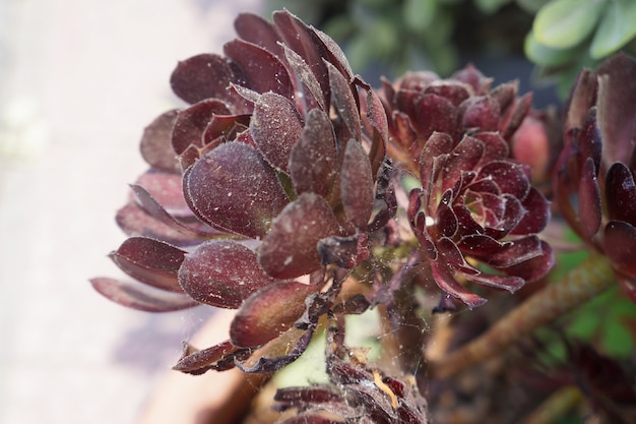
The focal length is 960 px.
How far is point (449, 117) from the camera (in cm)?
34.7
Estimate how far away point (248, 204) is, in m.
0.288
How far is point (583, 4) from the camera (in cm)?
39.5
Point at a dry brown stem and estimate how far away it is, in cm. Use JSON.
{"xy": [531, 315], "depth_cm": 38.8}
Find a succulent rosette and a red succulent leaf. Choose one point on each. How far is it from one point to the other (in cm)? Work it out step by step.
Succulent rosette: pixel (254, 188), depth ≈ 28.6 cm
Red succulent leaf: pixel (235, 190), depth ≈ 28.6 cm
Offset in the image plane ≈ 0.6 cm
Depth offset = 28.6 - 28.6 = 0.0 cm
Total distance = √(offset in the image plane² + depth offset²) = √(0.6² + 0.0²) = 0.6 cm
